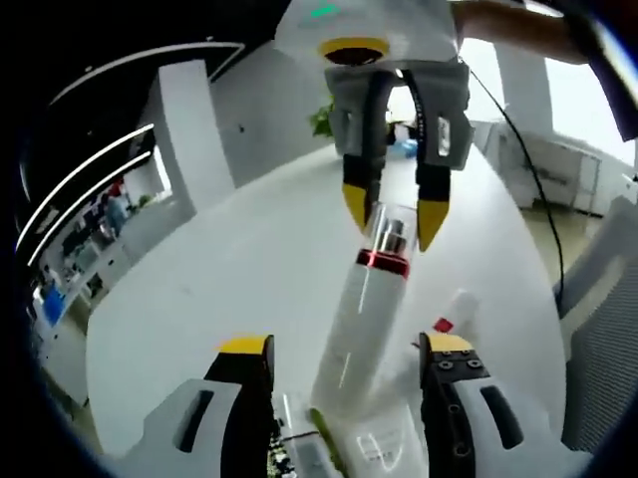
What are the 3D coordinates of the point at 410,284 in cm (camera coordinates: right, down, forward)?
(8.8, 4.9, 25.1)

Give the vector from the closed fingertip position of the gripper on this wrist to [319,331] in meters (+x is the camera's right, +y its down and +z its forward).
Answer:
(-0.020, 0.046, 0.098)

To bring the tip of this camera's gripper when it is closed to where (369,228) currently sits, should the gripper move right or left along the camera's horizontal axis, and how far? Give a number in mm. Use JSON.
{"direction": "right", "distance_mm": 24}

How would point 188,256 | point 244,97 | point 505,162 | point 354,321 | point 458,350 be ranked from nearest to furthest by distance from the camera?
point 458,350 < point 354,321 < point 188,256 < point 505,162 < point 244,97

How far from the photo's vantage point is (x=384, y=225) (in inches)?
5.72

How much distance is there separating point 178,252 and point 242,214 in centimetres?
24.5

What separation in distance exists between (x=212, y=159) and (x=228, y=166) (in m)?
0.29

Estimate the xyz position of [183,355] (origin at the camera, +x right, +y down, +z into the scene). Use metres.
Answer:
(-0.222, 0.156, 0.209)

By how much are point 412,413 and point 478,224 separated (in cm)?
32.3

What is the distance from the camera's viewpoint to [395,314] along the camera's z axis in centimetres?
12.8

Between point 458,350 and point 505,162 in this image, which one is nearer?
point 458,350

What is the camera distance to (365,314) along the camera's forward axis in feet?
0.41

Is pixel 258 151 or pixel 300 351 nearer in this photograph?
pixel 300 351

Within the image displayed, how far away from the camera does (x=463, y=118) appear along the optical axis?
3.33 inches

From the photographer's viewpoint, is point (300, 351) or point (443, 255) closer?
point (300, 351)

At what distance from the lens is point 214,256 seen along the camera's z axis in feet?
1.40

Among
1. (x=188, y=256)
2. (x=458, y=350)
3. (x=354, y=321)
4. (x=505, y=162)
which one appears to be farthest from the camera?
(x=505, y=162)

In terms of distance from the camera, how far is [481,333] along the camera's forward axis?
16.7cm

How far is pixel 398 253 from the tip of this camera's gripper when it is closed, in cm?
6.2

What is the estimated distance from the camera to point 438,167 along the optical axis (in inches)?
4.25

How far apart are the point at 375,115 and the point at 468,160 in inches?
30.11

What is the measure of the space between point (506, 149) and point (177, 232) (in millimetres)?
2454

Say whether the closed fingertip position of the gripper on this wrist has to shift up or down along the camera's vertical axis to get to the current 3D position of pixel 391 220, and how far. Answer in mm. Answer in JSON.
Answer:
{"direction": "up", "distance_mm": 68}

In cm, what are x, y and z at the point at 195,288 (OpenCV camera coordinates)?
(-28.1, 8.4, 33.8)

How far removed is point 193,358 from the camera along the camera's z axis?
0.20 meters

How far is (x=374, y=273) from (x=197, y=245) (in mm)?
573

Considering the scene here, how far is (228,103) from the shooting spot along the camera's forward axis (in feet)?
7.16
